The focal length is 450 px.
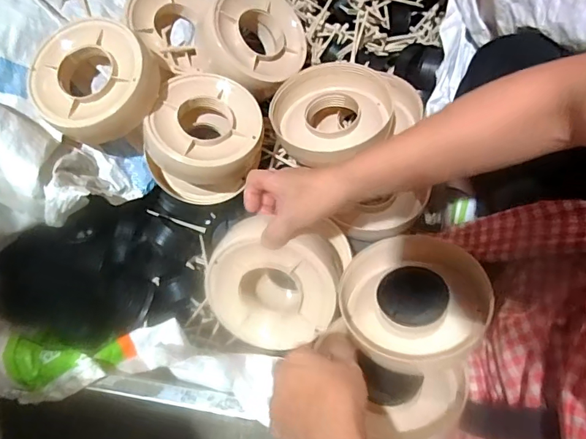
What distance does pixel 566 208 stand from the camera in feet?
1.485

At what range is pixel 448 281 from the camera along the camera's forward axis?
48.7 cm

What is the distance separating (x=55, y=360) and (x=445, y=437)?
0.415 metres

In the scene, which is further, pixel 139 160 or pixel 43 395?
pixel 139 160

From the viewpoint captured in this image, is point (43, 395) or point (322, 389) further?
point (43, 395)

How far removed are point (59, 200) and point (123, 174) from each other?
0.123 m

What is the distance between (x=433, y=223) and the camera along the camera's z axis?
64.2cm

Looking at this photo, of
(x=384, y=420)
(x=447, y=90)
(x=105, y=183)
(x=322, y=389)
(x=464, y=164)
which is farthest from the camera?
(x=105, y=183)

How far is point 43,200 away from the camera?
0.537 m

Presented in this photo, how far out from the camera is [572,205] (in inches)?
17.75

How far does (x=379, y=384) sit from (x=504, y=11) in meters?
0.454

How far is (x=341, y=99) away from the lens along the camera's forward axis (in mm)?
610

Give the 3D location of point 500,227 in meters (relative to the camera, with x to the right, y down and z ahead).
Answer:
(0.232, 0.009, 0.499)

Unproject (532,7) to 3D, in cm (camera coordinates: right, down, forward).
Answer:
(26.8, -23.6, 49.7)

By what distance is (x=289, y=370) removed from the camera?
365 millimetres

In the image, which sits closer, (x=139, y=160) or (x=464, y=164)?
(x=464, y=164)

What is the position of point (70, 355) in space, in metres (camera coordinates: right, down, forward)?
(-0.244, 0.150, 0.489)

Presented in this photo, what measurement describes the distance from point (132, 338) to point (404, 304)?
31.3 cm

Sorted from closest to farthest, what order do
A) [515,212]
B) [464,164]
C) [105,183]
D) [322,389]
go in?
[322,389]
[464,164]
[515,212]
[105,183]

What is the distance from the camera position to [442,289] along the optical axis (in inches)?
19.05

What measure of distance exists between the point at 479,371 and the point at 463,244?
0.142m

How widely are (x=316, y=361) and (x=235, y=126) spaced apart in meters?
0.349

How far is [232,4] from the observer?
2.044 ft
